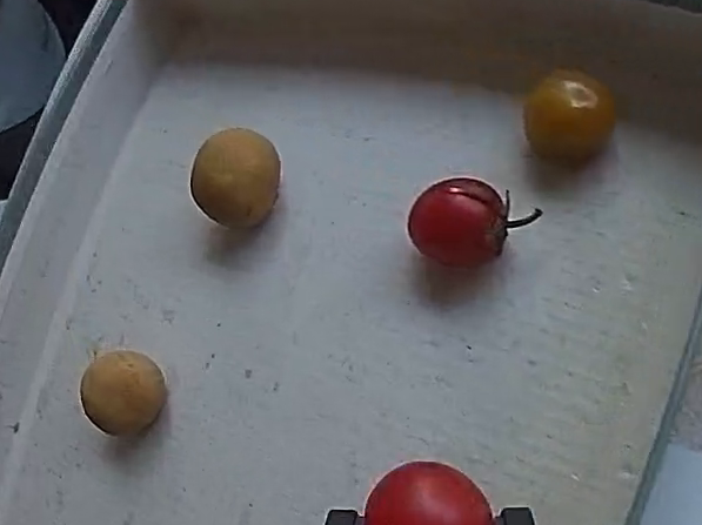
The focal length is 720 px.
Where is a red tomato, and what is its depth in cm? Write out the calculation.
Pixel: (458, 221)
Edges: (416, 199), (503, 244)
Span in pixels = sqrt((503 - 416)**2 + (244 - 199)**2) = 98 px
Physical span ~ 2.3 cm
Distance = focal length * physical span / span in pixels = 720 * 2.3 / 98 = 16.9 cm
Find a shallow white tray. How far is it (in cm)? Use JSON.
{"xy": [321, 358], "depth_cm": 19.0}
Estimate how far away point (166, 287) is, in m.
0.216
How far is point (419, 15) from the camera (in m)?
0.190
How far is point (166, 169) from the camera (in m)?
0.228
